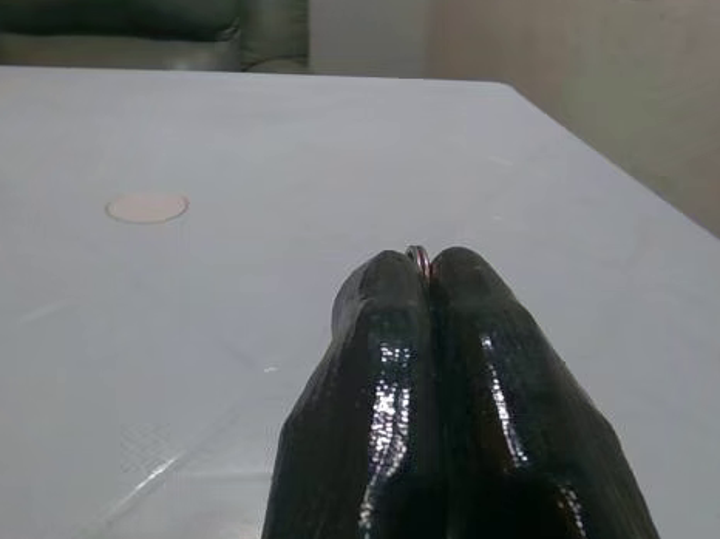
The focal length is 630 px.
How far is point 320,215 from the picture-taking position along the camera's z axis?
38.4 cm

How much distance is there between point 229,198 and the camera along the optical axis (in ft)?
1.31

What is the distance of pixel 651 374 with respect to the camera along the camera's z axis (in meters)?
0.27

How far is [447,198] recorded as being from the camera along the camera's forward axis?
0.43m

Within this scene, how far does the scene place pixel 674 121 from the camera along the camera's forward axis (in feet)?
2.71

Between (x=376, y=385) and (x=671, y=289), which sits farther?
(x=671, y=289)

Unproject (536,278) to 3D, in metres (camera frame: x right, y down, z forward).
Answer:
(0.094, 0.005, 0.334)

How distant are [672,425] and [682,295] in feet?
0.36

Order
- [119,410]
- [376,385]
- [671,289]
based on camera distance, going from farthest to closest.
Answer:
[671,289]
[119,410]
[376,385]

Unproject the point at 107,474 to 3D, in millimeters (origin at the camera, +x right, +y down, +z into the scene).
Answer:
(-79, 64, 200)

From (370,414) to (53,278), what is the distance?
281mm

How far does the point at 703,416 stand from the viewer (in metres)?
0.25

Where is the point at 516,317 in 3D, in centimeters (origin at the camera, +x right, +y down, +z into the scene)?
(1.8, 0.6, 7.4)

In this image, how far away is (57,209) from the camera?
1.211ft

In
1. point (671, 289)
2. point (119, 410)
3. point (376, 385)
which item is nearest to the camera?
point (376, 385)

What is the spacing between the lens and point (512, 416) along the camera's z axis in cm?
6.3

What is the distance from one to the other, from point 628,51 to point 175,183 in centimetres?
75.7

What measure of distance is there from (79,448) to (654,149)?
33.71 inches

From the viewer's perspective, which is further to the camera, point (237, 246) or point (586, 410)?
point (237, 246)

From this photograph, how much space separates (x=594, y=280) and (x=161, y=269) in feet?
0.74

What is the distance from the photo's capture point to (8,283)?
29.5 cm
